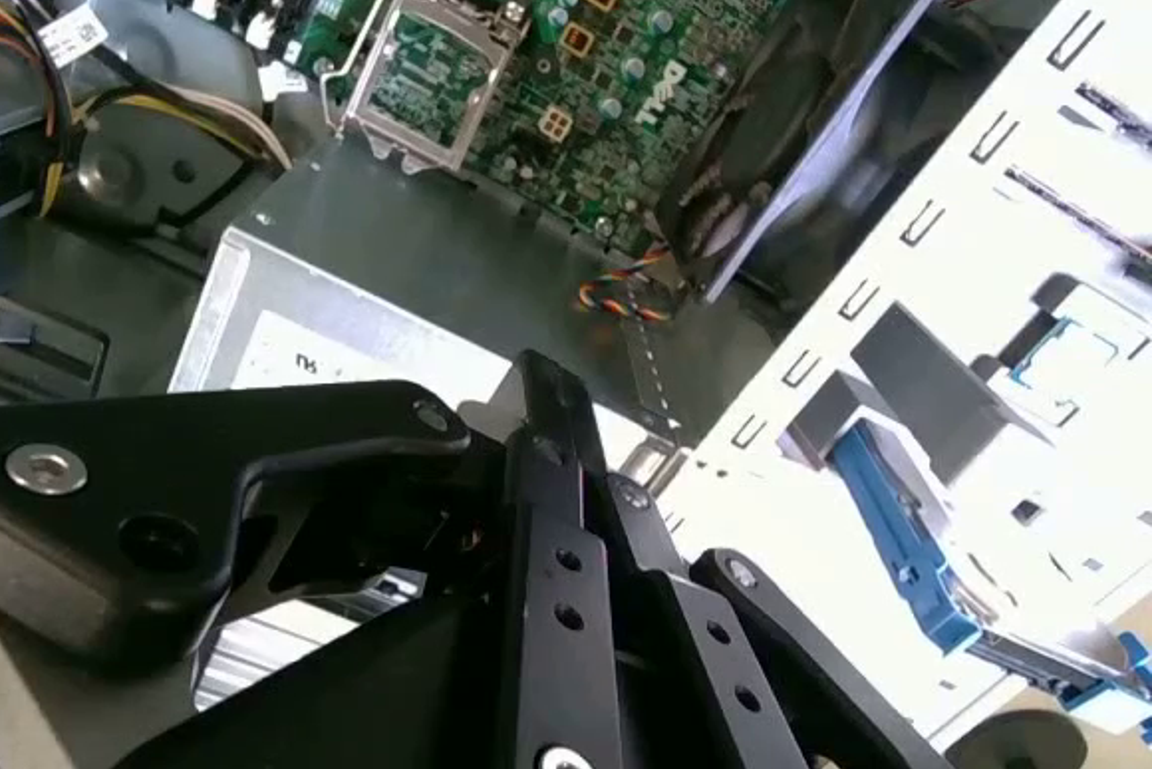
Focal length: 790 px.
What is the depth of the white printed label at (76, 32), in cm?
29.1
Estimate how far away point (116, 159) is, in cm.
34.1
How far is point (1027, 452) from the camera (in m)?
0.25
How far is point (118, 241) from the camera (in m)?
0.36
